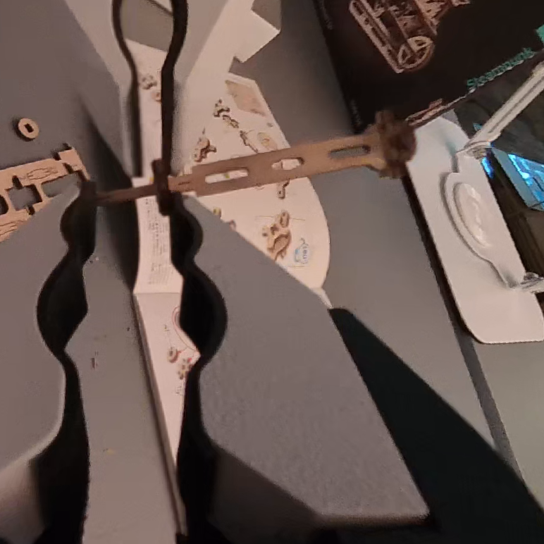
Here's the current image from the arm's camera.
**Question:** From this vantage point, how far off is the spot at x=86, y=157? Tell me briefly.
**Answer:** It's about 251 mm away.

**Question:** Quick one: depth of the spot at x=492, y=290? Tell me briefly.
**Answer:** Around 540 mm.

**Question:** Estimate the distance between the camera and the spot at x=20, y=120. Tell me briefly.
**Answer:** About 226 mm.

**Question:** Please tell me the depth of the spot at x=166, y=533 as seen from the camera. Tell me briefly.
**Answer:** Around 221 mm.

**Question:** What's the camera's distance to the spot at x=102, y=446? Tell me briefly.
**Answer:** I'd estimate 211 mm.

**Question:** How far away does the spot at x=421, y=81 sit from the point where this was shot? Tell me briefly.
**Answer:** About 433 mm from the camera.

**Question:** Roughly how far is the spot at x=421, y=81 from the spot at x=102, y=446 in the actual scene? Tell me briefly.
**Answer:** That's roughly 344 mm.

